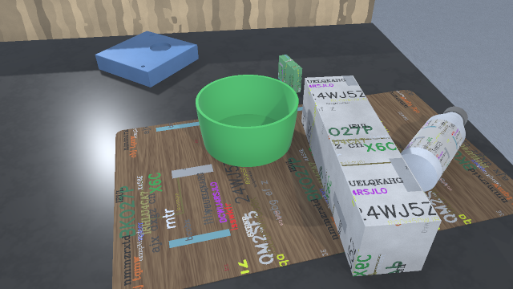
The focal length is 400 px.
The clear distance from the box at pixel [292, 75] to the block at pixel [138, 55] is 159 mm.
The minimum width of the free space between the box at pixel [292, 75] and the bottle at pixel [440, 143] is 193 mm.
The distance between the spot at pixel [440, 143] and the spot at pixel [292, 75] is 246 mm.
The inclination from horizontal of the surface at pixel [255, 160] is 83°.
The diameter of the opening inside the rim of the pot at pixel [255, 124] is 120 mm.
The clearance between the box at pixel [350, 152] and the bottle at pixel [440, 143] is 15 mm.
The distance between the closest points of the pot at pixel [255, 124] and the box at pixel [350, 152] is 15 mm.
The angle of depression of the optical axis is 37°.
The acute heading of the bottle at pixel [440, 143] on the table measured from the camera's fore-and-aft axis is 39°.
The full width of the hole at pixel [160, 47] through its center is 37 mm.
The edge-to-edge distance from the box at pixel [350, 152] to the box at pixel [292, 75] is 77 mm.
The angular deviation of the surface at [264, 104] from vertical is 6°.
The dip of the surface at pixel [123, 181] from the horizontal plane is 0°.
